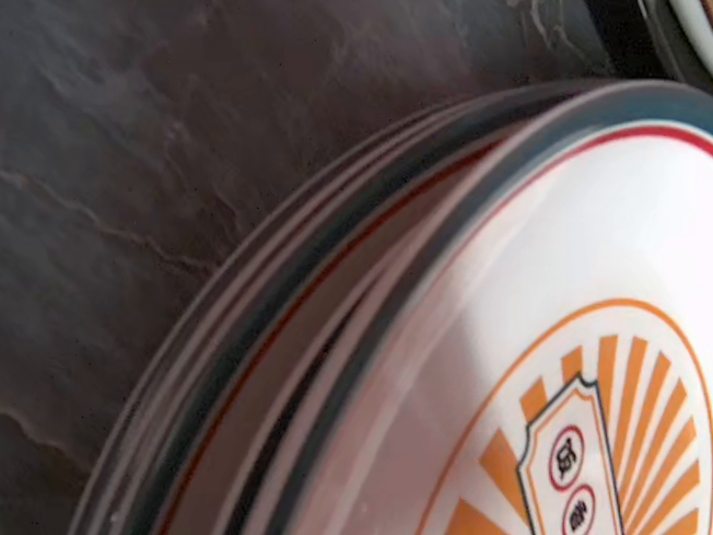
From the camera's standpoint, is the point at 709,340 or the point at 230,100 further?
the point at 709,340

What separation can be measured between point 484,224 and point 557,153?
0.021m

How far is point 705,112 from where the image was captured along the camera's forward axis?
0.456ft

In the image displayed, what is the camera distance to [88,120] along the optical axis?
119 mm

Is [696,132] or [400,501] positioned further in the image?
[696,132]

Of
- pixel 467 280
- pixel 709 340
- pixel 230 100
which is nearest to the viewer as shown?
pixel 467 280

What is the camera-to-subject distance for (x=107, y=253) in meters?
0.123

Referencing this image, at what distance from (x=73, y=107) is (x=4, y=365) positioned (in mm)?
39

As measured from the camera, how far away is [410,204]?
0.106 metres

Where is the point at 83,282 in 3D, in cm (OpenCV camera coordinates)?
(-4.3, 0.3, 12.1)

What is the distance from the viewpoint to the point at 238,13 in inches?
5.11

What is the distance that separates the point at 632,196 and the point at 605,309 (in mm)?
20

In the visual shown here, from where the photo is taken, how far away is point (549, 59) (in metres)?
0.169

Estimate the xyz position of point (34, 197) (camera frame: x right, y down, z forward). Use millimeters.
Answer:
(-48, -10, 116)

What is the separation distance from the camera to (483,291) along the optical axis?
0.115 metres

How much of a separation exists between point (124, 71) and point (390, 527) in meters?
0.079

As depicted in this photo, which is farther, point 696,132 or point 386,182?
point 696,132

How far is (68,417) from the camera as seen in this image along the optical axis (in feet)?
0.401

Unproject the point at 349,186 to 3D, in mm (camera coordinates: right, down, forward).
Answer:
(-1, -11, 107)

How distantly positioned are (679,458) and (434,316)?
0.097 meters

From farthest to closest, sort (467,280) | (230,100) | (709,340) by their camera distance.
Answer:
(709,340) → (230,100) → (467,280)

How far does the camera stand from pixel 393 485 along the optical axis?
0.112 meters
